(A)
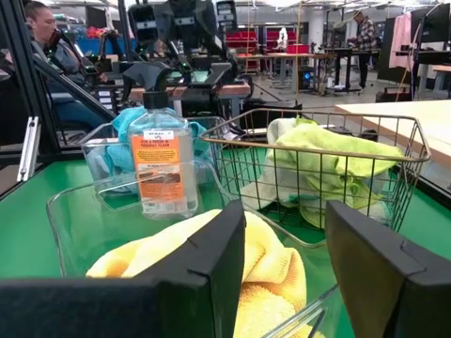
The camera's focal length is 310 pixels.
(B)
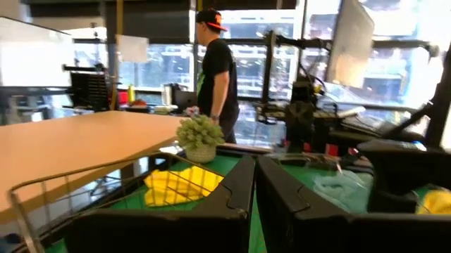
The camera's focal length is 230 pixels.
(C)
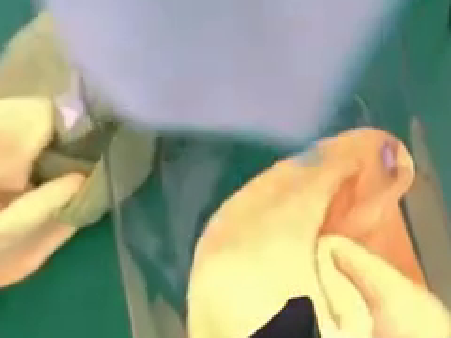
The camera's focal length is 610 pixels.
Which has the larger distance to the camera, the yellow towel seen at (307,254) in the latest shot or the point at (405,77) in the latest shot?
Probably the point at (405,77) in the latest shot.
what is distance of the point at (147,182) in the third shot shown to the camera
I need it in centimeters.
It's 41.9 cm away.
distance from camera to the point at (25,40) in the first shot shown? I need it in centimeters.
It's 65.5 cm away.
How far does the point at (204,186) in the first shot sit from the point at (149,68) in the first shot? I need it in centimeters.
Somewhere around 22.0 cm.
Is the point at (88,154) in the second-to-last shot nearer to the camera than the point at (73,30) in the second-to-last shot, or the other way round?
The point at (88,154) in the second-to-last shot, I think.
